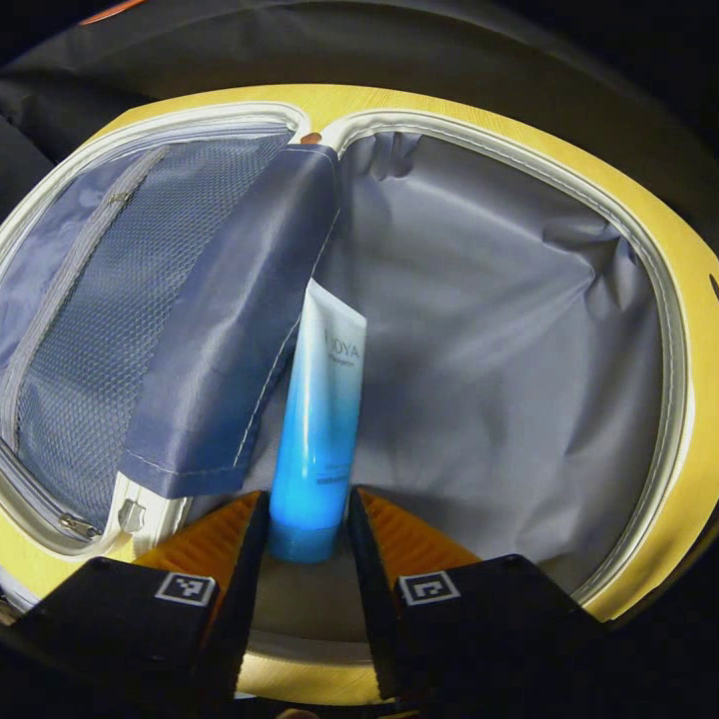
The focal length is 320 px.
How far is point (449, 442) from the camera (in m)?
0.14
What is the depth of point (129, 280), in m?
0.13
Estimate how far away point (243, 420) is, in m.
0.11
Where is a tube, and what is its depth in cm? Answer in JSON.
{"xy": [323, 400], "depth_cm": 11.3}
